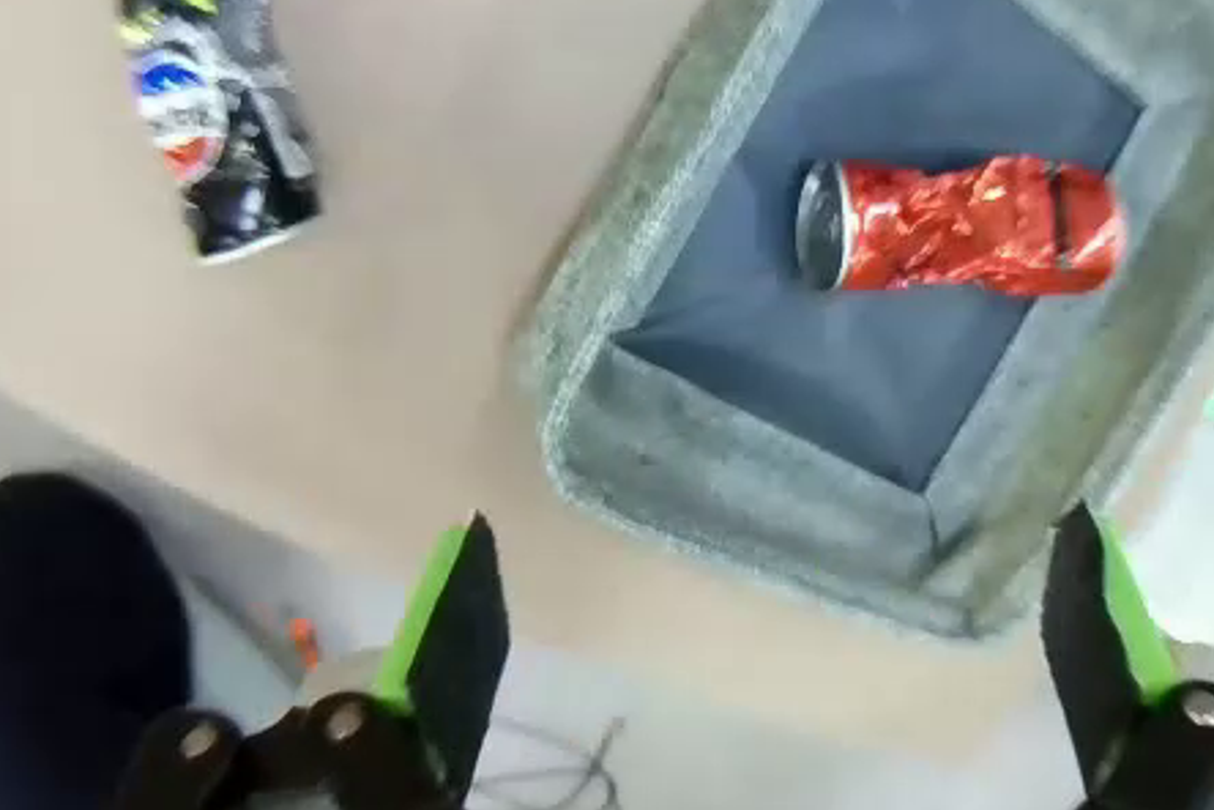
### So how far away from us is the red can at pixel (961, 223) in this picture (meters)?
Approx. 0.366 meters.

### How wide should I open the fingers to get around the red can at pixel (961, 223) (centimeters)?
Approx. 4.4 centimeters.

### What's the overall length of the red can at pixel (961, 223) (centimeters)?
Approx. 13.2 centimeters.

